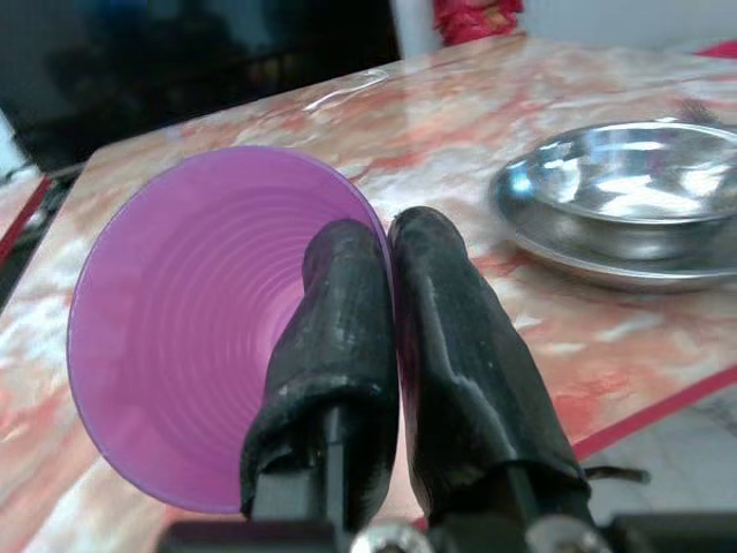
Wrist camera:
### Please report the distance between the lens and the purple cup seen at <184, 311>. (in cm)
12.7 centimetres

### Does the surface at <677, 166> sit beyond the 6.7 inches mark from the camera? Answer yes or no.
yes

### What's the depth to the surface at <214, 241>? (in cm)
12.9 centimetres

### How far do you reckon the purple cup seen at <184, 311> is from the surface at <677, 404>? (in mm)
224 millimetres

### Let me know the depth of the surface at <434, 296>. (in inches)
2.6 inches

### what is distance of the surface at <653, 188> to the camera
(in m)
0.325 metres

